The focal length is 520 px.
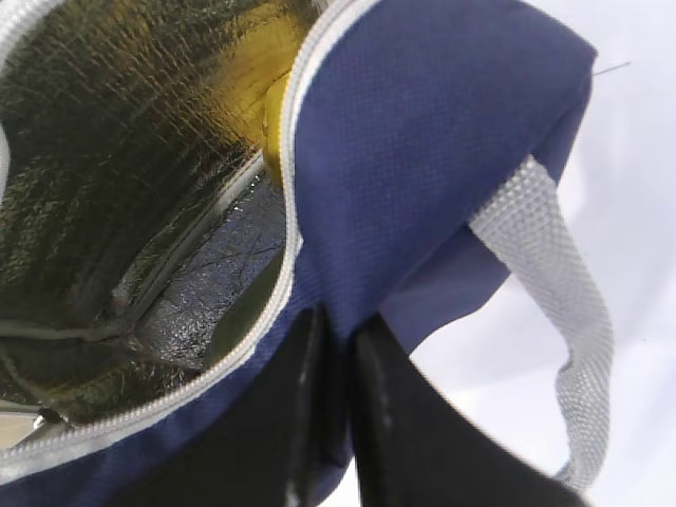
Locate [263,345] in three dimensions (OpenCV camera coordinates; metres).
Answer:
(-0.018, 0.026, 0.122)

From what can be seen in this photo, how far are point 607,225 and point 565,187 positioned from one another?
33 mm

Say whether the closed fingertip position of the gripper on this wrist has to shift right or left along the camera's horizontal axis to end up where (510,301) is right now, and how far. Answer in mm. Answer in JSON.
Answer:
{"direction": "right", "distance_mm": 107}

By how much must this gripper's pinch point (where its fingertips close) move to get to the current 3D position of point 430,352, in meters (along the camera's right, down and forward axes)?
(0.058, 0.049, 0.206)

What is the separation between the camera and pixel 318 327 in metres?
0.105

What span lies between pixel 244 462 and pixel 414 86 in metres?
0.080

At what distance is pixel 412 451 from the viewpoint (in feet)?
0.220

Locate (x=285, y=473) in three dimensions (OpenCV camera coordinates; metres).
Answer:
(-0.007, 0.029, 0.063)

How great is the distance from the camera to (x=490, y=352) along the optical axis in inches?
12.63

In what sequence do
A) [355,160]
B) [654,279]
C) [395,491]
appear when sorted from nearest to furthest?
[395,491]
[355,160]
[654,279]

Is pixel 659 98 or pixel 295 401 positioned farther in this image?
pixel 659 98

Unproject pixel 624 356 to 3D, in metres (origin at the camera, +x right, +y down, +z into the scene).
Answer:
(0.168, 0.072, 0.308)

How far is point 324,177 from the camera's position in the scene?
11.1 centimetres

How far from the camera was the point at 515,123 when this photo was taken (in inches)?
4.31

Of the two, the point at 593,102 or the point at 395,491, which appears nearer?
the point at 395,491

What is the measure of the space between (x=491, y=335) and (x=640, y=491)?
4.65 inches

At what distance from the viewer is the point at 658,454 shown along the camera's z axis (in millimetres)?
299

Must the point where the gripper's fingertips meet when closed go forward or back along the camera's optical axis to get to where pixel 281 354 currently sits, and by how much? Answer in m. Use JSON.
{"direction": "back", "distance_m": 0.026}

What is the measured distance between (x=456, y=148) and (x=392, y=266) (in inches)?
1.12

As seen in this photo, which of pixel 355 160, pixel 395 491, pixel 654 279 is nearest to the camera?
pixel 395 491

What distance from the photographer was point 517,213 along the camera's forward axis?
0.112 m

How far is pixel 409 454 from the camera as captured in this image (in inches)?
2.61

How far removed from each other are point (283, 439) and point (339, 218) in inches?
2.04

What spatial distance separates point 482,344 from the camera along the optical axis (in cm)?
32.2

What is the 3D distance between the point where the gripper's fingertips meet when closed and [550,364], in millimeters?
238

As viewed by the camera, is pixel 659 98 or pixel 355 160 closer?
pixel 355 160

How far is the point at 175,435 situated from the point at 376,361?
6.5 centimetres
